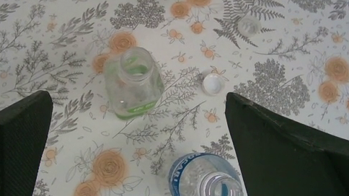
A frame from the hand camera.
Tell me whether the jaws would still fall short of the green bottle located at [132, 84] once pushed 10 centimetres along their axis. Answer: Nope
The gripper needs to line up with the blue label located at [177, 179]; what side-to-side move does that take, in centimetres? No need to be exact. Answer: It comes to 4 centimetres right.
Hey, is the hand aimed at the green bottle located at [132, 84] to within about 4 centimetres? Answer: Nope
